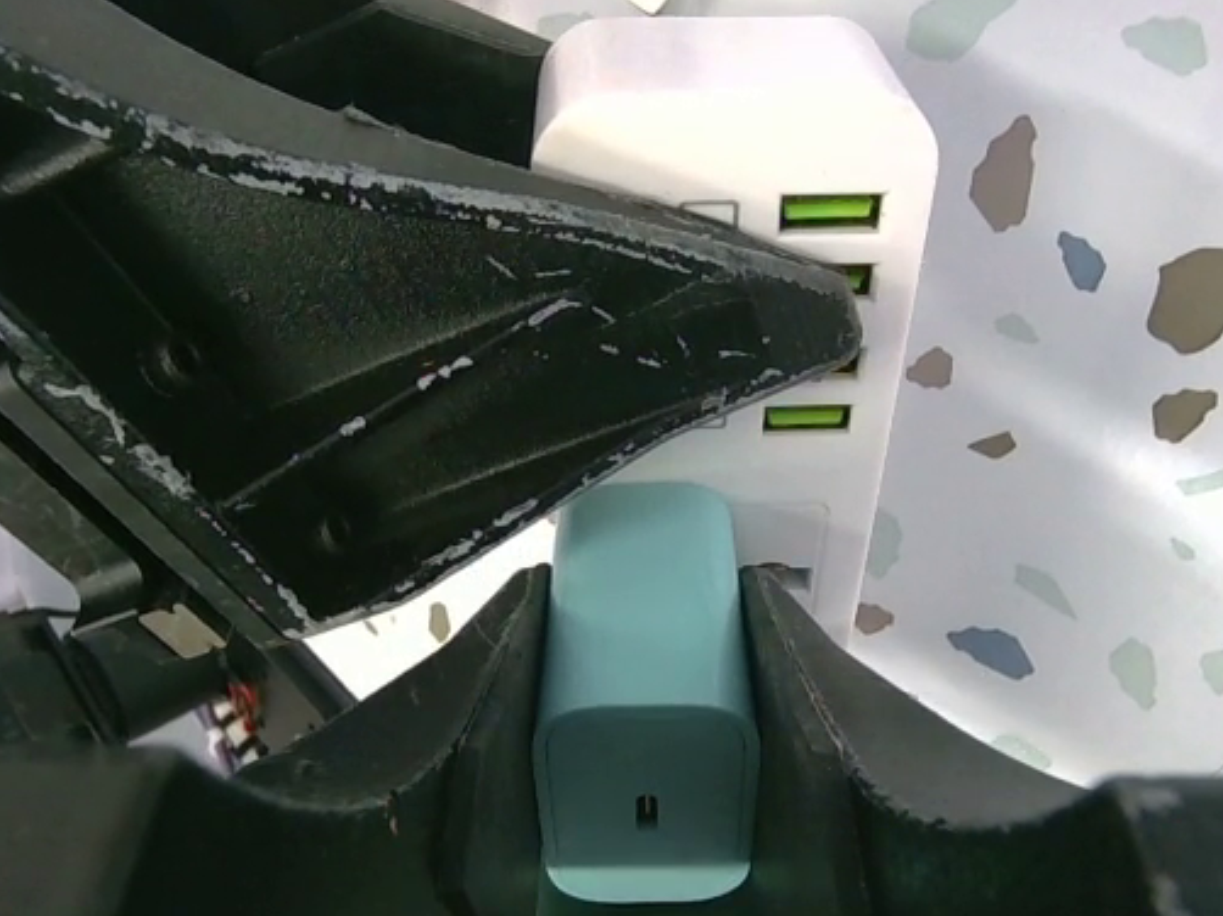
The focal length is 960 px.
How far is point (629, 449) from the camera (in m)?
0.124
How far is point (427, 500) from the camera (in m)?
0.123
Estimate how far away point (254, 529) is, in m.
0.113
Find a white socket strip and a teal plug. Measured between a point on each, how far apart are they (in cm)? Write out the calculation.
White socket strip: pixel (773, 127), depth ~ 11.2 cm
Teal plug: pixel (644, 744), depth ~ 11.5 cm
Gap in the image plane ~ 7.4 cm
Depth gap = 11.5 - 11.2 = 0.3 cm
Total distance = sqrt(gap in the image plane**2 + depth gap**2) = sqrt(7.4**2 + 0.3**2) = 7.4 cm
